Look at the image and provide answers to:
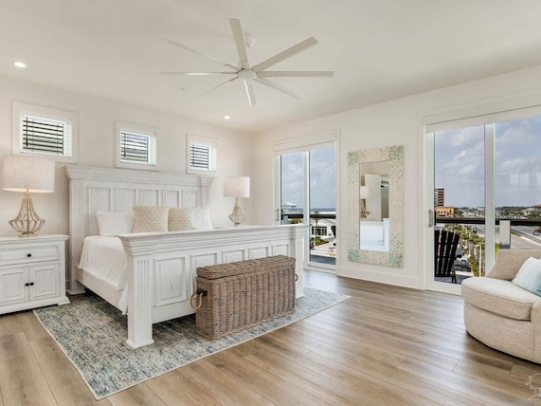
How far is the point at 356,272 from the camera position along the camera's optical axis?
16.0ft

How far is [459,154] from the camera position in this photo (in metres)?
3.96

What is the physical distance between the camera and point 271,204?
6211 mm

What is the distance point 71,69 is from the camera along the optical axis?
349 centimetres

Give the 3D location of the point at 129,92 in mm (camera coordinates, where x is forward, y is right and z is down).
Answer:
(4185, -1875, -1467)

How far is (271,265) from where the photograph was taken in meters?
3.07

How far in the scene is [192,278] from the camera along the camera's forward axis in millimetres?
2907

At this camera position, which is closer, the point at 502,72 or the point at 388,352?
the point at 388,352

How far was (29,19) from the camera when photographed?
8.38 feet

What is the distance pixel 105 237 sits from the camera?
386 centimetres

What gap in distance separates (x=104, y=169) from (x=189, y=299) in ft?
8.36

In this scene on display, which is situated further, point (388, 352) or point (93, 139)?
point (93, 139)

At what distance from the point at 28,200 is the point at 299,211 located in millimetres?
4020

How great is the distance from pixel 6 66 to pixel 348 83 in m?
3.85

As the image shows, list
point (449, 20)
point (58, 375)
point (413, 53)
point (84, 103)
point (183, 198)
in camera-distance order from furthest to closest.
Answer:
point (183, 198)
point (84, 103)
point (413, 53)
point (449, 20)
point (58, 375)

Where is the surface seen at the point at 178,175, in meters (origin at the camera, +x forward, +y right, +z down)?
(5.15, -1.51, -0.46)

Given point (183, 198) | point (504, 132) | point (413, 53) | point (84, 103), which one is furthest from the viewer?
point (183, 198)

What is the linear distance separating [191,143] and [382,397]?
480 centimetres

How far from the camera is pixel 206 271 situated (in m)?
2.67

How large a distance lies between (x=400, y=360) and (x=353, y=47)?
8.94 ft

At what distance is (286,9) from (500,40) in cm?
200

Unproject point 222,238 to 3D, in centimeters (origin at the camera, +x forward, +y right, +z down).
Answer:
(311, -48, 35)

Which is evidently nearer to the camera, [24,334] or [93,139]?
[24,334]
